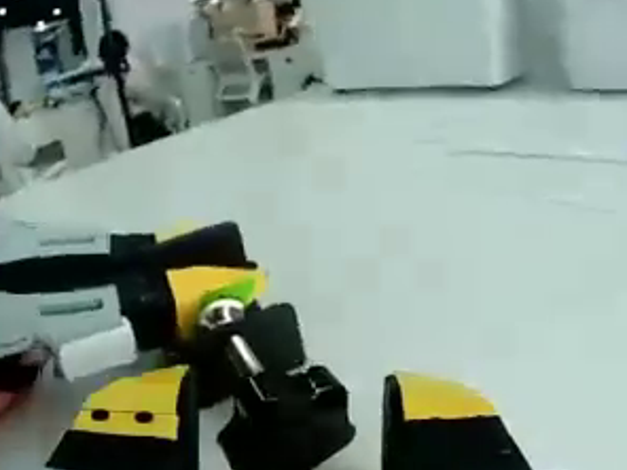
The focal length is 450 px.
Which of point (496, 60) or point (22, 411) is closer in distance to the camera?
point (22, 411)

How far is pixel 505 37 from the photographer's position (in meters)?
0.603

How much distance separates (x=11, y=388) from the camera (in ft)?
0.469

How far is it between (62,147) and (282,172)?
1673 mm

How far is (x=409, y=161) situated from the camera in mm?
396

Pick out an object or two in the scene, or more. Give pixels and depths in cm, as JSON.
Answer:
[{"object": "clamp fixture", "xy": [282, 413], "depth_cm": 10.2}, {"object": "white desk", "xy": [619, 263], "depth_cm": 19.1}]

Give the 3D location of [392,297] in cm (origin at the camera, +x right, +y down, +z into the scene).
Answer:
(3.8, 3.1, 21.4)

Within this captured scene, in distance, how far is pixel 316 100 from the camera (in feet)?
2.576

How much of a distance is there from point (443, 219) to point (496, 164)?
111 mm

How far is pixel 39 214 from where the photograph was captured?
1.360 ft

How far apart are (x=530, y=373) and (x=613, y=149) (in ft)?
0.942

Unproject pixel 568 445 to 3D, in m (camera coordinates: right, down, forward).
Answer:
(0.081, 0.071, 0.115)

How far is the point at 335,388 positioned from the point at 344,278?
129 millimetres

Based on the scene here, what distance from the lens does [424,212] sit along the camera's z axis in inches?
11.54

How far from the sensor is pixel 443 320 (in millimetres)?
190

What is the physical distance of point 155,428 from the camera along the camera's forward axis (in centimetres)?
8.2

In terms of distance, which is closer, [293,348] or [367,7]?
[293,348]
